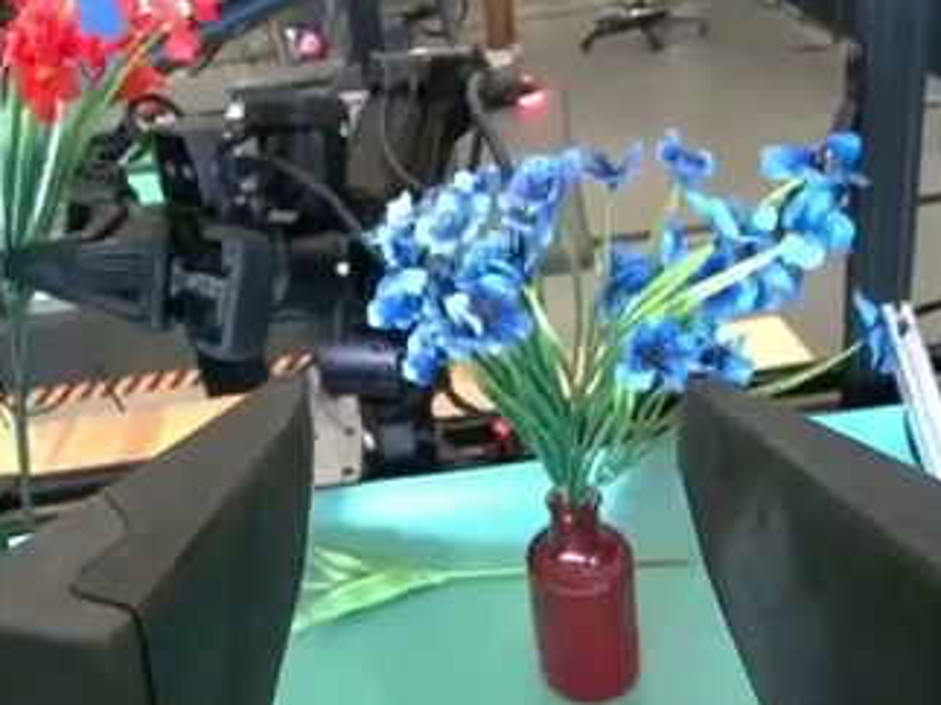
Do you know how wide the dark red vase at 578,560 is, in inches? Roughly is fine.
Answer: Somewhere near 2 inches.
What depth does the camera see the dark red vase at 578,560 at, in inches? Roughly is fine.
Answer: Depth: 20 inches.
